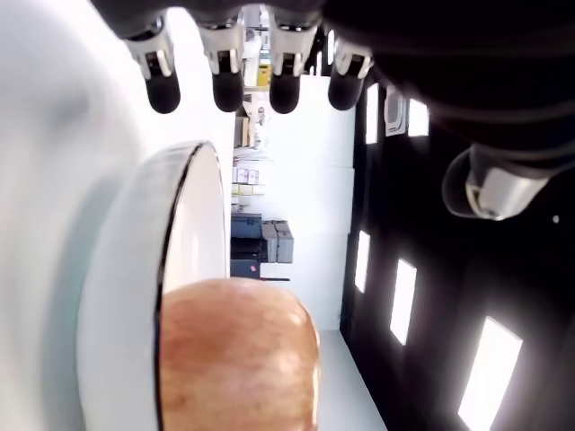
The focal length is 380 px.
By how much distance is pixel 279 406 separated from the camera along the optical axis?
0.097 metres

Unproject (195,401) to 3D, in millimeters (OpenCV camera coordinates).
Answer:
(-24, 50, 90)

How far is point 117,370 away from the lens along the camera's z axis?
71 millimetres

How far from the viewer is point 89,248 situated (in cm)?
11.0

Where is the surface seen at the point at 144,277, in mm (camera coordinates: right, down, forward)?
(-31, 13, 79)

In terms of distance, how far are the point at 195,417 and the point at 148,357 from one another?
0.031m

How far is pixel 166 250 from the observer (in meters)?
0.083

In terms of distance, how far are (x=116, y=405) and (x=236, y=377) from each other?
1.42 inches

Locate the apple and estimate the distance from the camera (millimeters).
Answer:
(238, 355), 99 millimeters

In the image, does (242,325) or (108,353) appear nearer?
(108,353)

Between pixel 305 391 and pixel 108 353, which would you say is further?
pixel 305 391

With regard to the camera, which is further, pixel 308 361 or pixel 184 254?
pixel 184 254

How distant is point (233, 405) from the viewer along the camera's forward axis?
0.092 meters

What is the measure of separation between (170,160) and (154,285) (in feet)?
0.161

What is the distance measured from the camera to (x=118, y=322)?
0.076m

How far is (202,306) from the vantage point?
0.109 m

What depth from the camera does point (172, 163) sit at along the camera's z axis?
10.9 centimetres

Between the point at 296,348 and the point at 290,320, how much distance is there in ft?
0.035
